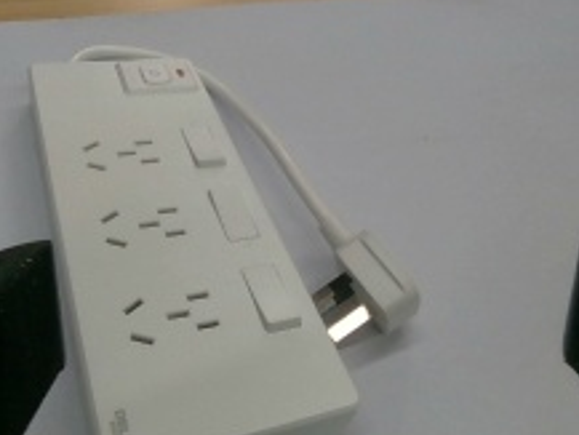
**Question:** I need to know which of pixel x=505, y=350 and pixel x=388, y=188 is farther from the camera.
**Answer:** Pixel x=388, y=188

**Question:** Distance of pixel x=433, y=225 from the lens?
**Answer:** 0.305 meters

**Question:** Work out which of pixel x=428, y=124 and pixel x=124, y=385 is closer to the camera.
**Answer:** Pixel x=124, y=385

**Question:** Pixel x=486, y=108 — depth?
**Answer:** 0.403 meters

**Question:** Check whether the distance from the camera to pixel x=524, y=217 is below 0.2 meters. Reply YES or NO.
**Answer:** NO

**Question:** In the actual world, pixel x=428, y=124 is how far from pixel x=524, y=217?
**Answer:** 0.086 meters

